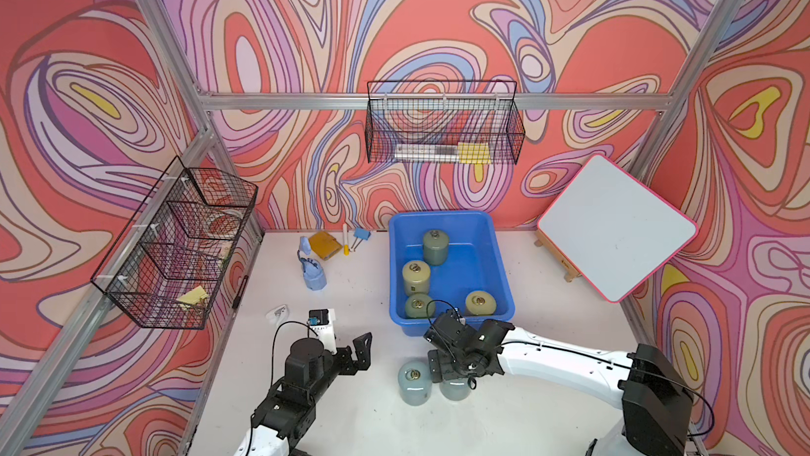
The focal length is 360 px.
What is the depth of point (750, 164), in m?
0.716
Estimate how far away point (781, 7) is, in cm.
66.0
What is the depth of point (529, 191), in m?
1.159
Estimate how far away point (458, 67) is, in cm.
87.8
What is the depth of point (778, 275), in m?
0.661
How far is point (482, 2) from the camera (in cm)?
77.6
